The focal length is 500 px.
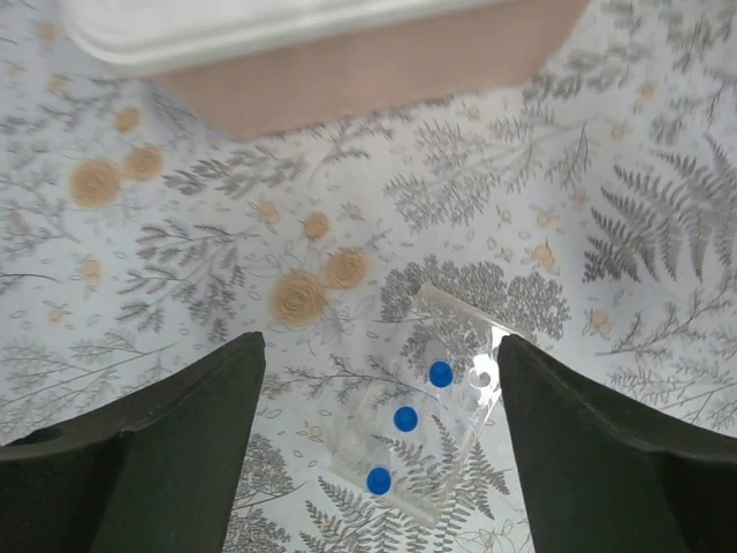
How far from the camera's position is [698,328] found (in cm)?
33.2

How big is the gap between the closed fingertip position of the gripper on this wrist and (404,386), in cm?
20.2

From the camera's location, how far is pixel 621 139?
14.09 inches

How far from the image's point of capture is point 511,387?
0.439 ft

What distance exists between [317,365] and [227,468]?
23.2cm

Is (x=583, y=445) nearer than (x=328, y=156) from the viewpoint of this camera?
Yes

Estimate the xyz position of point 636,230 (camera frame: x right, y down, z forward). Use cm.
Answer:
(19.3, -3.3, 34.6)

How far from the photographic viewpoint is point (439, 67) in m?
0.314

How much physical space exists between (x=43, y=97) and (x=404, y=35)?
31.0cm

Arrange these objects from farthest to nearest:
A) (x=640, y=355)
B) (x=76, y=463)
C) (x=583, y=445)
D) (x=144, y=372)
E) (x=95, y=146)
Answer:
(x=95, y=146), (x=144, y=372), (x=640, y=355), (x=583, y=445), (x=76, y=463)

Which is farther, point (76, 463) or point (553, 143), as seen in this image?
point (553, 143)

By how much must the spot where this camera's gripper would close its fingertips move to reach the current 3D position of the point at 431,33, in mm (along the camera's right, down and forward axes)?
(30, -152, 119)

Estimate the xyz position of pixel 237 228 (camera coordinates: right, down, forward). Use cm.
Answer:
(-9.6, -3.5, 37.0)

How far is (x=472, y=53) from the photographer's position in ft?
0.992

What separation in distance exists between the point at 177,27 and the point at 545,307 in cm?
27.5

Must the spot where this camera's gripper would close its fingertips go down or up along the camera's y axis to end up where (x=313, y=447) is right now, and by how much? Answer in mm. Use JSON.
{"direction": "down", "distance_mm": 97}

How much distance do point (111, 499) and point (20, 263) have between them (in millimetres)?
386

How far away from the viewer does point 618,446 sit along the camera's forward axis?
7.2 centimetres

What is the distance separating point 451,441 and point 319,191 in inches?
7.94

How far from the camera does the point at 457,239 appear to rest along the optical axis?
35.6cm

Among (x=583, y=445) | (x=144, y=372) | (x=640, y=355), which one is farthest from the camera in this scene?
(x=144, y=372)

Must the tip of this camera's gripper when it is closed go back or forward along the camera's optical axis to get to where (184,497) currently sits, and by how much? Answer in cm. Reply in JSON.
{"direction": "back", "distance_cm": 5.5}

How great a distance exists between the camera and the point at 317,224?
366 millimetres

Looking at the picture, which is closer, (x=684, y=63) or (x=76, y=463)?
(x=76, y=463)

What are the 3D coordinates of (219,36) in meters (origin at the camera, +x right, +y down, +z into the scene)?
(-0.069, -0.111, 0.232)

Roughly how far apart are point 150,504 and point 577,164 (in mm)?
356

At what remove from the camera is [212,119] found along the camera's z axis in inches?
12.95
